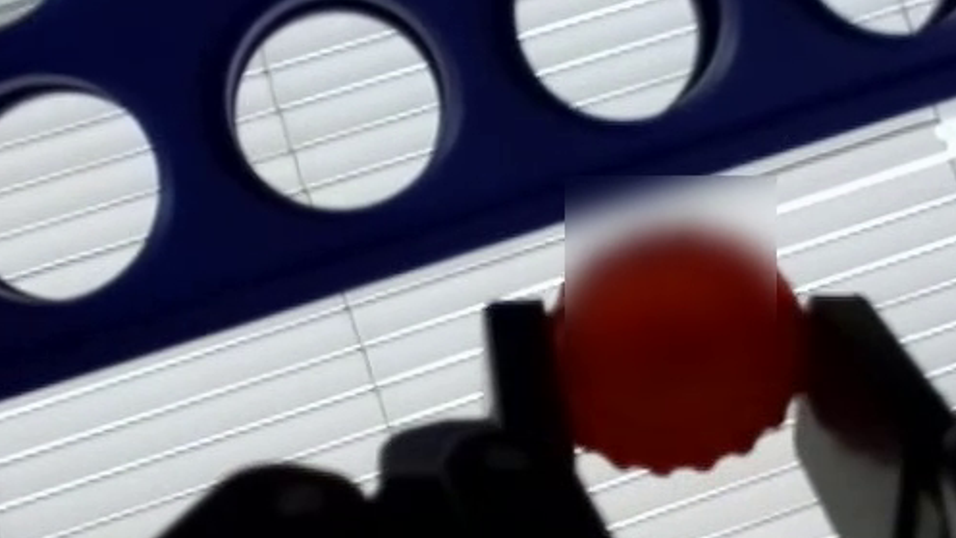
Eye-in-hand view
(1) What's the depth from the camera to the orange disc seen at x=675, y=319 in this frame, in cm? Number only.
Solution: 15.4
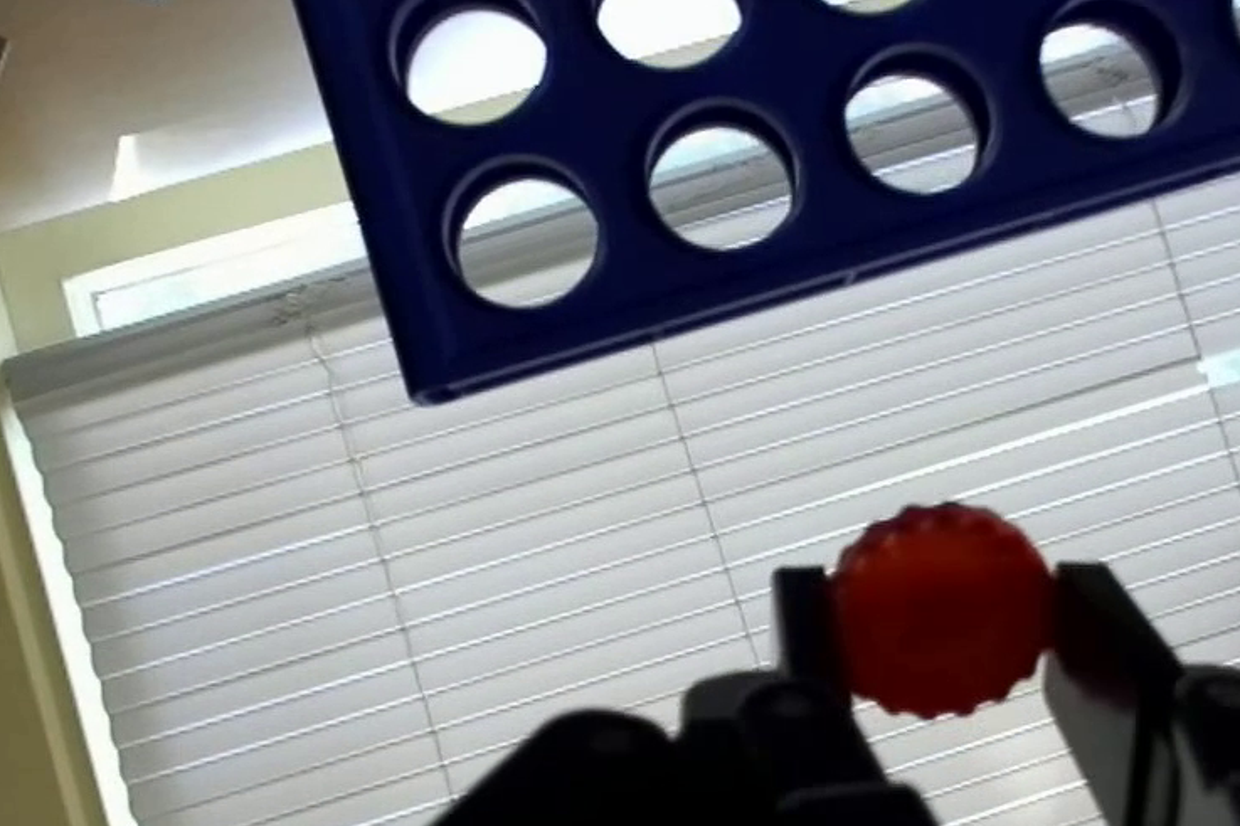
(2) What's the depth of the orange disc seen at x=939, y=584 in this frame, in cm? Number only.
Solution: 15.2
